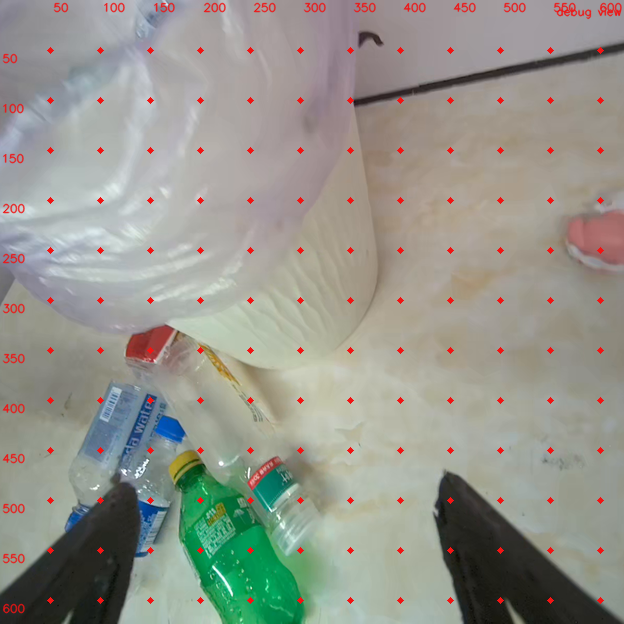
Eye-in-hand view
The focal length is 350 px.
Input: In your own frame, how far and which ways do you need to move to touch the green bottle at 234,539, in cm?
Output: Left: 4.5 centimeters, down: 19.8 centimeters, forward: 10.9 centimeters.
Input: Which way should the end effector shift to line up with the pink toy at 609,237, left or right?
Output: Right.
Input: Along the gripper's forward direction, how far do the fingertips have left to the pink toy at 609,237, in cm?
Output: ~21.9 centimeters.
